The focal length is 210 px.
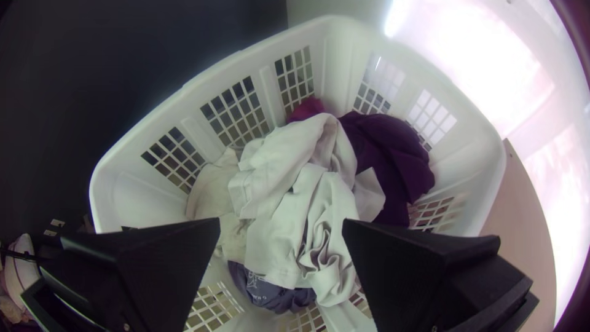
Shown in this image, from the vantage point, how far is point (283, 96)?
0.407 m

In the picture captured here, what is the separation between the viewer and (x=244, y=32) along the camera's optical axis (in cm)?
79.9

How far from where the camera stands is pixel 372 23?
1.694ft

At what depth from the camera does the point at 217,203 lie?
403 mm

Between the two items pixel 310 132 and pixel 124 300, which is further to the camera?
pixel 310 132

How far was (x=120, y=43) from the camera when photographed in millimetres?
471

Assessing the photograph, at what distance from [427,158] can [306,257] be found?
28.1 centimetres

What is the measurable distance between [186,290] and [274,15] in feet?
3.543

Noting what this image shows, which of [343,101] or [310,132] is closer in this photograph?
[310,132]

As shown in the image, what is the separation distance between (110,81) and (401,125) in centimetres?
90.9

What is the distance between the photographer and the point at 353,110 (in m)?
0.448

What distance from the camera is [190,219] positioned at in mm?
414

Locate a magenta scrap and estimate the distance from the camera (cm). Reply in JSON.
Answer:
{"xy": [307, 109], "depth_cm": 43.7}

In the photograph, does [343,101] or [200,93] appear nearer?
[200,93]

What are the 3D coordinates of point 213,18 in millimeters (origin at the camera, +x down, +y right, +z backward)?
(-604, -265, -654)

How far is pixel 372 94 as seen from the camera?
0.388m

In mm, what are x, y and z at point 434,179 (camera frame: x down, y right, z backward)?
(17, 291, -322)

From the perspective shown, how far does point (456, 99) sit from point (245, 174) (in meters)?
0.371
